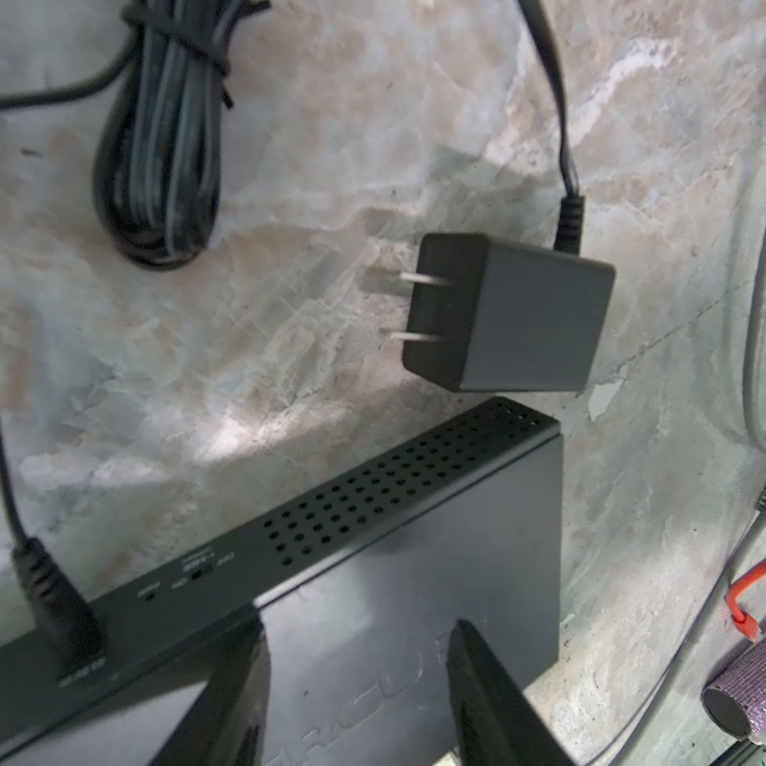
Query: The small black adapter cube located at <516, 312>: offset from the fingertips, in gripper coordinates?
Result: right: 0.040 m, up: 0.058 m and forward: 0.039 m
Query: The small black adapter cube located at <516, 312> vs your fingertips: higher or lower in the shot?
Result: higher
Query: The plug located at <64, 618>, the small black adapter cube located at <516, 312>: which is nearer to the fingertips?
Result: the plug
